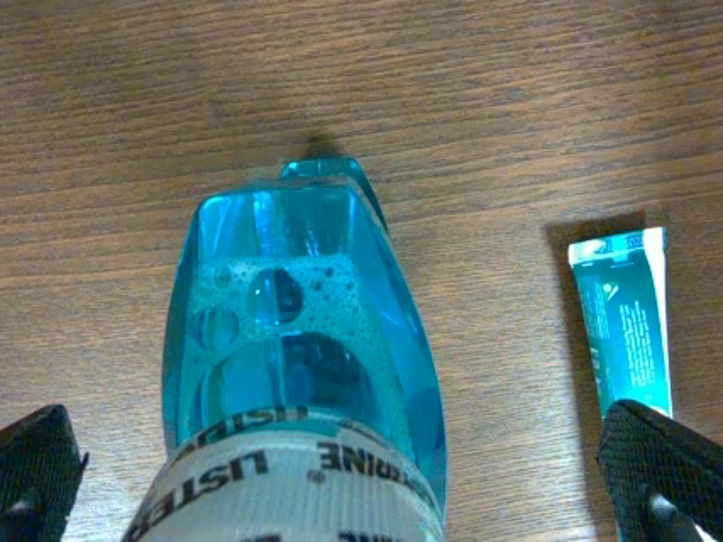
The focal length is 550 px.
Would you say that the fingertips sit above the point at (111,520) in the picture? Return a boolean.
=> true
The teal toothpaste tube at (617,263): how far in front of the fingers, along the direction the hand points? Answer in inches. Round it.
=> 4 inches
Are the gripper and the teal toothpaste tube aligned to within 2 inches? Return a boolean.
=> false
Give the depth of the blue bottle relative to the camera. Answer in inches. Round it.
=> 4 inches
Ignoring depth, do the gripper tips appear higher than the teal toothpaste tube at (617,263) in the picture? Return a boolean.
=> false
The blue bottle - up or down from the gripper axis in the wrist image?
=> up
